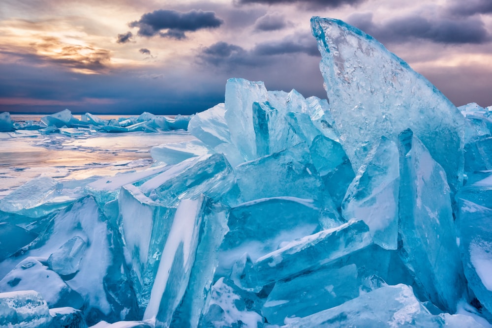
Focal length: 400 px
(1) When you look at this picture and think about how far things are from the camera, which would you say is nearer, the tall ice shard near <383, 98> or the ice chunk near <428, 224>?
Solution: ice chunk
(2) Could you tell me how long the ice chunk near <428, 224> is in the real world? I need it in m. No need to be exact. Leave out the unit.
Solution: 0.9
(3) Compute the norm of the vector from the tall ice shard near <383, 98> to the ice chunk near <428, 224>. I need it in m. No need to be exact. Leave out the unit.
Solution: 1.0
